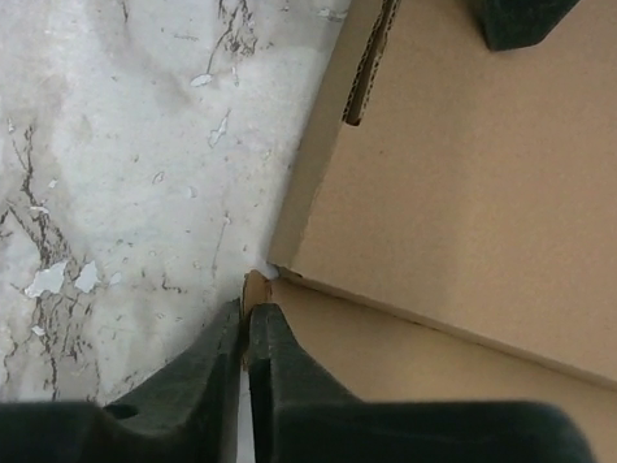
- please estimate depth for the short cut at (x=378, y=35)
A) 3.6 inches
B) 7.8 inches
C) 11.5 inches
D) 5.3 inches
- D)
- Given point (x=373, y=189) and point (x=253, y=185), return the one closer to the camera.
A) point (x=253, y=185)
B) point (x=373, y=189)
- B)
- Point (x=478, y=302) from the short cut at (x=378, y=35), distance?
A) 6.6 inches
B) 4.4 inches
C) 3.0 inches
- C)
